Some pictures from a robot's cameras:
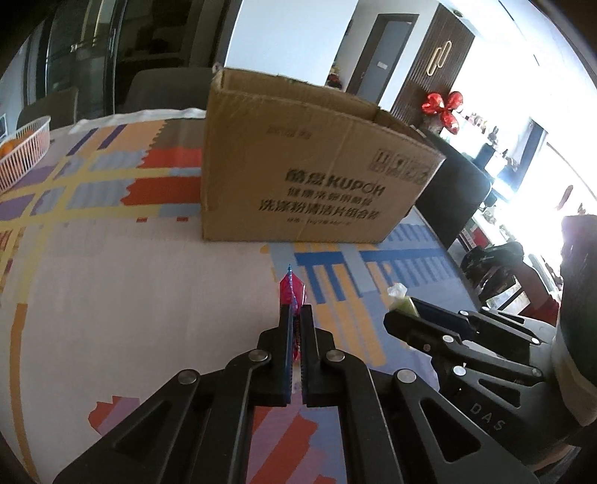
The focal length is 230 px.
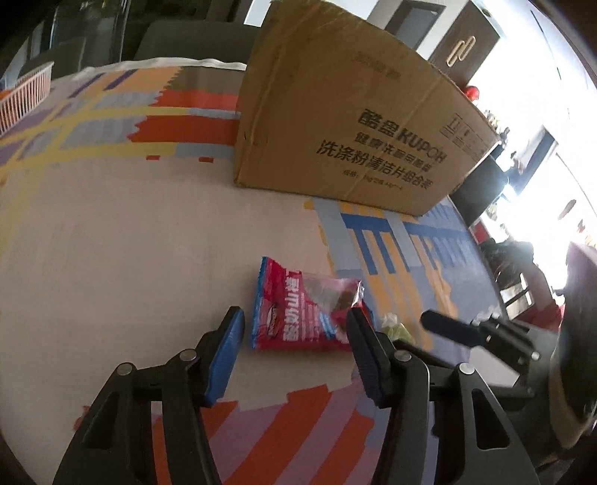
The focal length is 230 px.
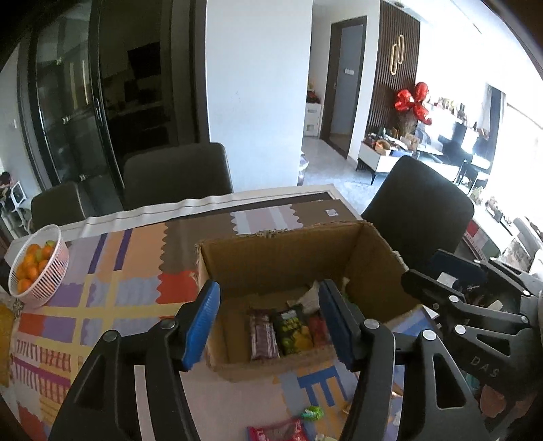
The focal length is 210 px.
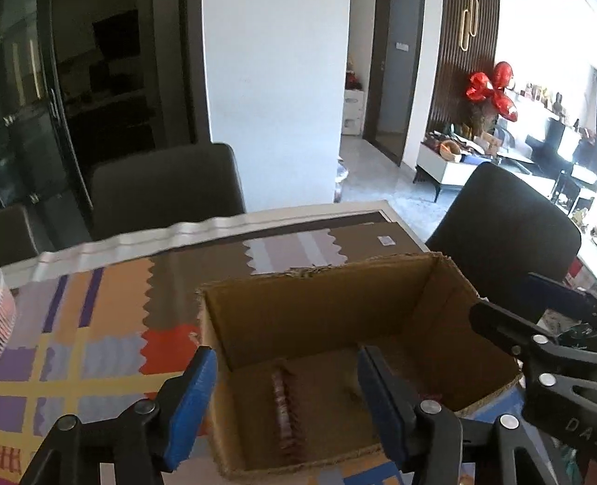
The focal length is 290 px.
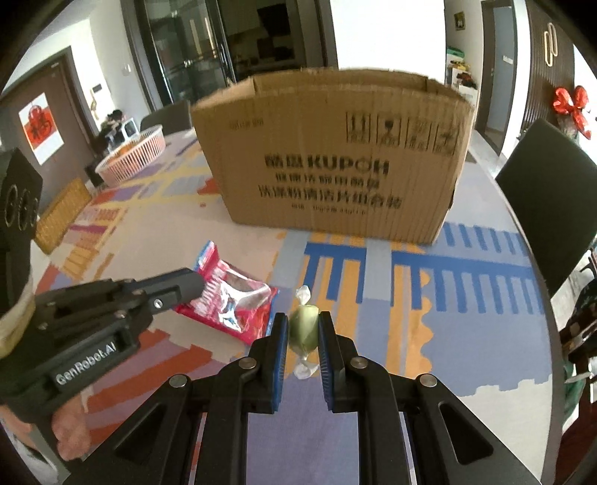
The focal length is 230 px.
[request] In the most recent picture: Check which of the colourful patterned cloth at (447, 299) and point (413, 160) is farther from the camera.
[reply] colourful patterned cloth at (447, 299)
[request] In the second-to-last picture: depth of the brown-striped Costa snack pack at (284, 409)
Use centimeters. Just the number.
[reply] 25.7
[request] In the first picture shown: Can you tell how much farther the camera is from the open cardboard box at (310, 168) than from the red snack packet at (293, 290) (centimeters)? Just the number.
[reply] 4.6
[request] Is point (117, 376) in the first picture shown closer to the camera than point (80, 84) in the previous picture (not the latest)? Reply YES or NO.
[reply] YES
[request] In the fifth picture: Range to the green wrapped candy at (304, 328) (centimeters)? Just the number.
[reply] 10.8
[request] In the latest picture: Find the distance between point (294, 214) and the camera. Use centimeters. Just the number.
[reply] 23.0
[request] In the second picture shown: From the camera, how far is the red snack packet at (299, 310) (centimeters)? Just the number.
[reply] 12.2
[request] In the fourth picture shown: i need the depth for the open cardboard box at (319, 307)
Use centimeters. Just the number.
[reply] 26.0
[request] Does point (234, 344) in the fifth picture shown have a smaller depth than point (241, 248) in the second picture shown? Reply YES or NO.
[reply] NO
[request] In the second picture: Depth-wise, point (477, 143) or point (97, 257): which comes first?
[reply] point (97, 257)
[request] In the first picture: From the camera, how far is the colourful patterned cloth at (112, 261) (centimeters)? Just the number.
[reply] 17.4
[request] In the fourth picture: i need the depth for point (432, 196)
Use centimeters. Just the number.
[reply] 228.9
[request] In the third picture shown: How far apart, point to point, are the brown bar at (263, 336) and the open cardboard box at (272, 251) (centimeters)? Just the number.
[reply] 11.8
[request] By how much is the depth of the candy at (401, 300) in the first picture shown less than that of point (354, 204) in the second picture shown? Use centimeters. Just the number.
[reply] 7.5
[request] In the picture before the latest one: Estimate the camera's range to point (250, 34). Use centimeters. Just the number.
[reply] 91.1
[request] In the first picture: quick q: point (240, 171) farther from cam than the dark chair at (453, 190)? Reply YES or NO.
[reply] NO
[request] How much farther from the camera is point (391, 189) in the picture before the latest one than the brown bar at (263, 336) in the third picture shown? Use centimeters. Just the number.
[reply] 204.5
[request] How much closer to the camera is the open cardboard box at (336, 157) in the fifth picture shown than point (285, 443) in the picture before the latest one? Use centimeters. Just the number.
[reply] 6.7
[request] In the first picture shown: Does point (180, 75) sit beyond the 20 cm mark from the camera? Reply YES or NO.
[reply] YES
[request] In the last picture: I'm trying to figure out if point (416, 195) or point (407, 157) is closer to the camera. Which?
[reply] point (407, 157)
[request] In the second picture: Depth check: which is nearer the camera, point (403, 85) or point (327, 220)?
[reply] point (403, 85)
